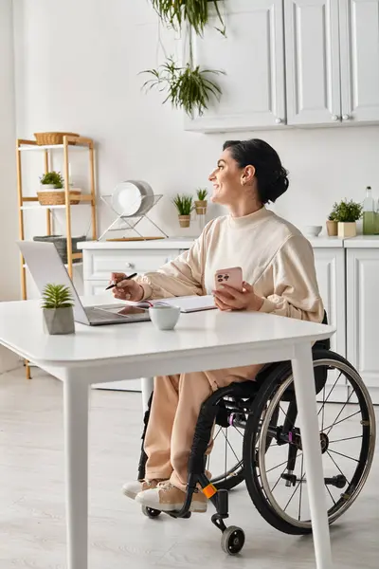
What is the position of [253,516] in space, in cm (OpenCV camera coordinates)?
(21, 76, 281)

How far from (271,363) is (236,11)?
97.3 inches

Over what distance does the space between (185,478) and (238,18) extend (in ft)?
8.82

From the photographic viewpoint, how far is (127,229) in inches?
200

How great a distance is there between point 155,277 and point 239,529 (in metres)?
0.88

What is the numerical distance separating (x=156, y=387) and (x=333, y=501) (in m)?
0.67

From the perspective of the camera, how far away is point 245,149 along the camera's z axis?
2.84 m

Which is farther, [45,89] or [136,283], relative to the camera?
[45,89]

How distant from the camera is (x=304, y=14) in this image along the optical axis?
14.1 feet

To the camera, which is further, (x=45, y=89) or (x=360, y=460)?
(x=45, y=89)

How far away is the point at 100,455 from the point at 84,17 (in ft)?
9.11

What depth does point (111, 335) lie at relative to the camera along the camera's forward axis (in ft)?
7.29

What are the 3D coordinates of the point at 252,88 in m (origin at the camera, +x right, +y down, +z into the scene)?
(0.32, -1.01, 4.40)

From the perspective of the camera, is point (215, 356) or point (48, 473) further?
point (48, 473)

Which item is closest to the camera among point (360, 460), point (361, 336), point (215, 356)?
point (215, 356)

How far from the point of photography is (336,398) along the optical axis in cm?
432

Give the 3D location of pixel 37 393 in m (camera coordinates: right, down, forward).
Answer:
(-0.82, 0.58, 4.60)

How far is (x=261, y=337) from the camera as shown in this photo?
2156mm

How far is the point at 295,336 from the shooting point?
2.17 m

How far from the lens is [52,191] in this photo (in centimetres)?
492

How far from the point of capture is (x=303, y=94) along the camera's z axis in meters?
4.33

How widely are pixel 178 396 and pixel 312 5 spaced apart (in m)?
2.44

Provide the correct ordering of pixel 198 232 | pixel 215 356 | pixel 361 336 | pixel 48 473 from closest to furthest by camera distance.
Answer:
pixel 215 356 → pixel 48 473 → pixel 361 336 → pixel 198 232
